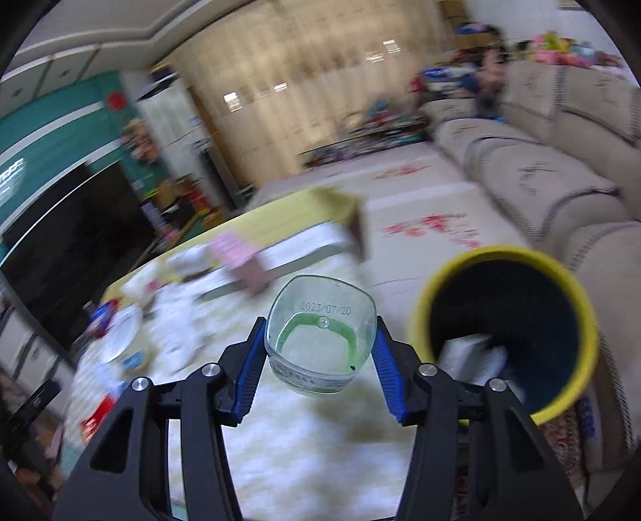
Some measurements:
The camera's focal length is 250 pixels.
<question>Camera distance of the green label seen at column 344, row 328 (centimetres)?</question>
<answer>roughly 12 centimetres</answer>
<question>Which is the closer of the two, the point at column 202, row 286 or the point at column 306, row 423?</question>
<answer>the point at column 306, row 423</answer>
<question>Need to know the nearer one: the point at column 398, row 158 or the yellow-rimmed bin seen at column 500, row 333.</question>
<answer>the yellow-rimmed bin seen at column 500, row 333</answer>
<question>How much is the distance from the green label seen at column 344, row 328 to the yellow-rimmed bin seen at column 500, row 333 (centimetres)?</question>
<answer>roughly 35 centimetres</answer>
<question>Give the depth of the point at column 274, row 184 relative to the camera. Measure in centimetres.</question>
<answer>roughly 262 centimetres</answer>
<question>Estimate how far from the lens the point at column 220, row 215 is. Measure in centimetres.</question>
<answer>roughly 241 centimetres</answer>
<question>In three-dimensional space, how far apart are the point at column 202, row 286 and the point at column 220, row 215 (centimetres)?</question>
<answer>roughly 227 centimetres</answer>
